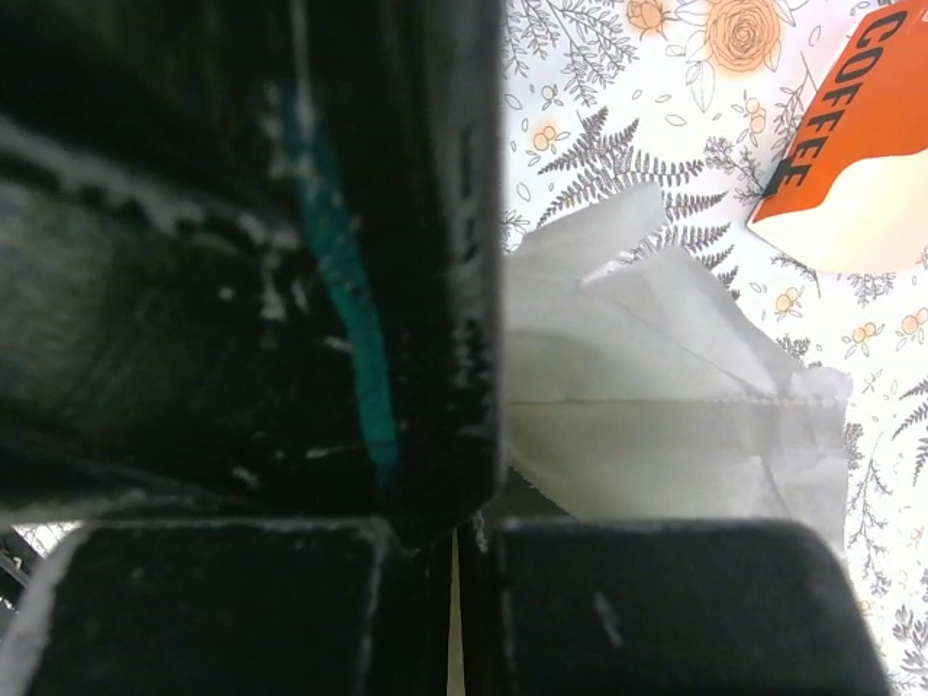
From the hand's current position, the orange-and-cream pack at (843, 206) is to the right.
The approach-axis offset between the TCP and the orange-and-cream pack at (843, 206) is 15.9 cm.
